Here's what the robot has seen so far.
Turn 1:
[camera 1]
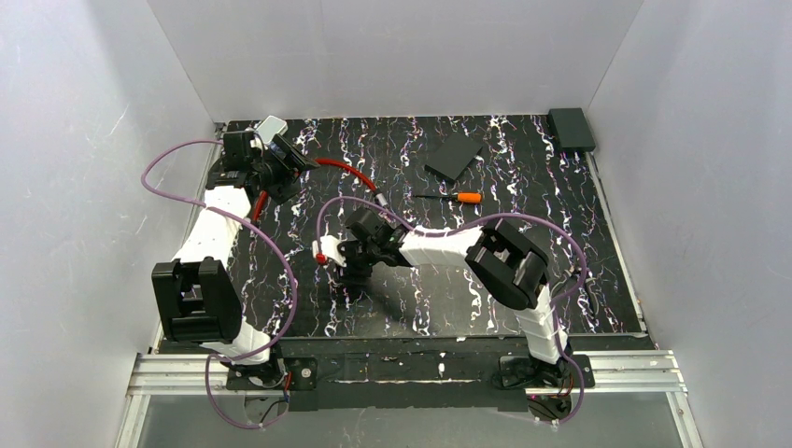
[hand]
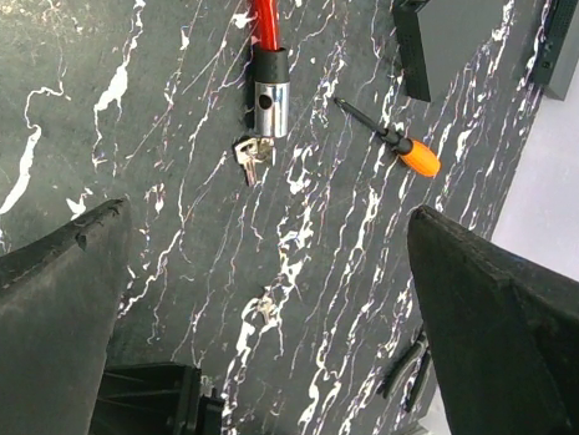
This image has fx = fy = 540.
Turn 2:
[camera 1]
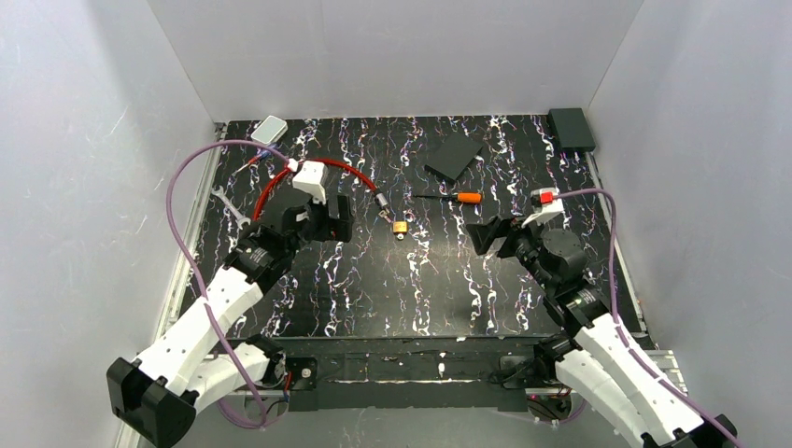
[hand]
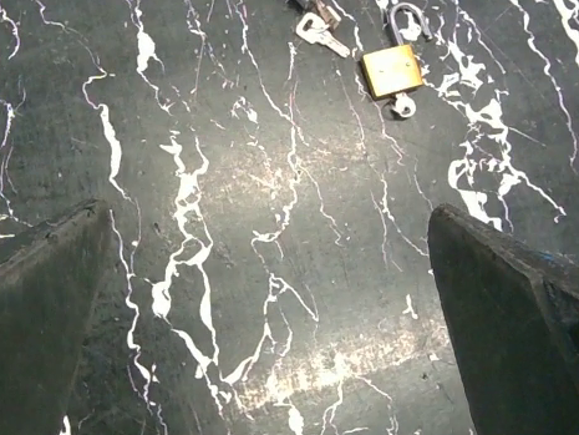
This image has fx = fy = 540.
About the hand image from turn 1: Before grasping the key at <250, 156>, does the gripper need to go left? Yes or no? yes
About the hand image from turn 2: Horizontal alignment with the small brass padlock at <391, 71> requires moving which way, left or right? right
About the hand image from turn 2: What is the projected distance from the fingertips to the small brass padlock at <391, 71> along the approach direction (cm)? about 19.8 cm
